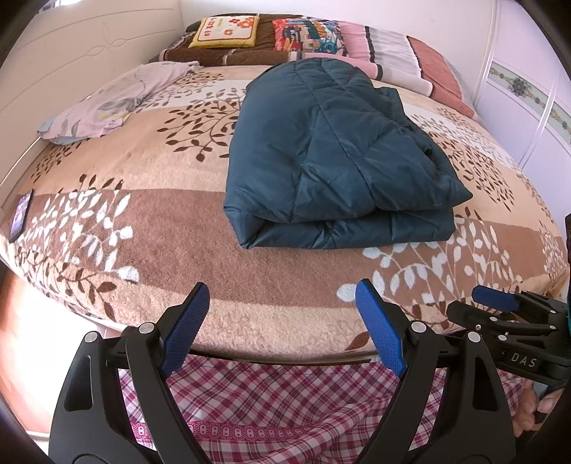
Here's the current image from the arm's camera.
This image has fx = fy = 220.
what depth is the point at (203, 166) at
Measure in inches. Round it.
12
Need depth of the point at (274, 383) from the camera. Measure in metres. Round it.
0.18
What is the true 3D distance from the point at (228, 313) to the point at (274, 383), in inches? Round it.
4
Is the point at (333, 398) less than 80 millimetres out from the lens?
Nope
